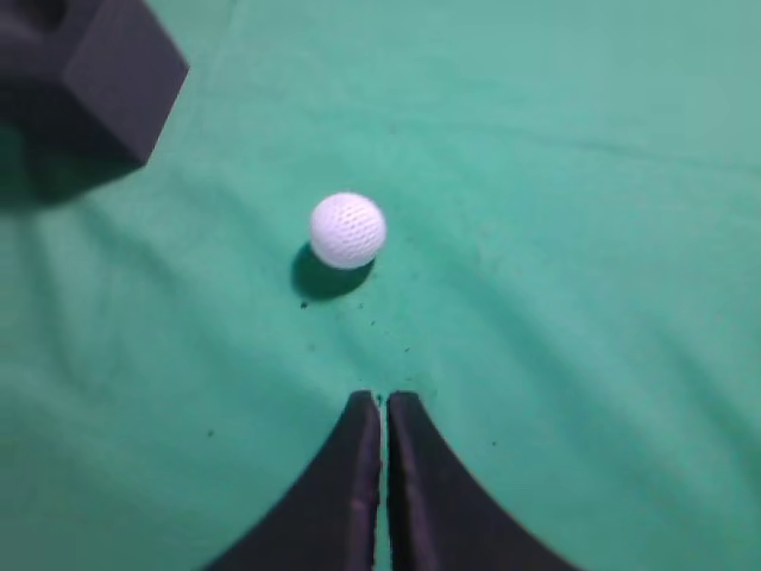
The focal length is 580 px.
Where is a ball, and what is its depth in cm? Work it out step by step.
Position in the image: (348, 228)
Edge pixels: (309, 230), (387, 230)
Span in the image = 387 - 309 = 78 px
Physical span: about 3.9 cm
Distance from the camera = focal length * physical span / span in the image = 580 * 3.9 / 78 = 29.0 cm
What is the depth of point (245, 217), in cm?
33.9
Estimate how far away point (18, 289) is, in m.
0.341
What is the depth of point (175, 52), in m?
0.372
